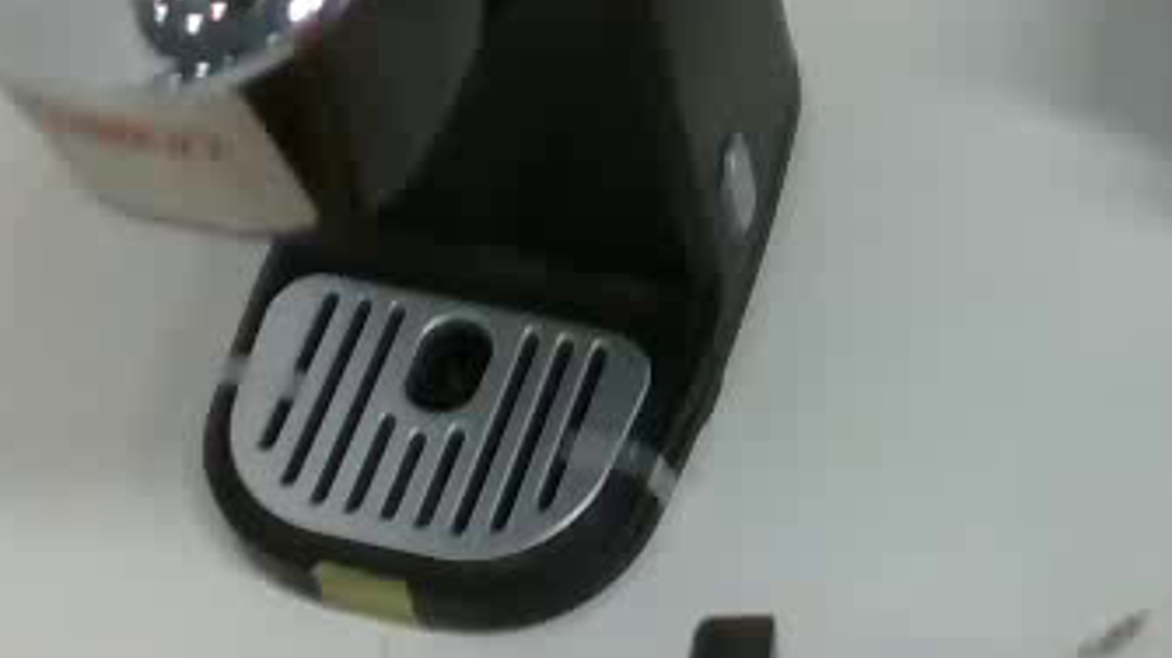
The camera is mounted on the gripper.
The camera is 0.471m above the table.
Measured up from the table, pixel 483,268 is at 0.033m.
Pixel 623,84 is 0.113m above the table.
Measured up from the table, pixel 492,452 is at 0.027m.
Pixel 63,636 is 0.000m above the table.
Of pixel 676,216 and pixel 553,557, pixel 553,557 is lower.
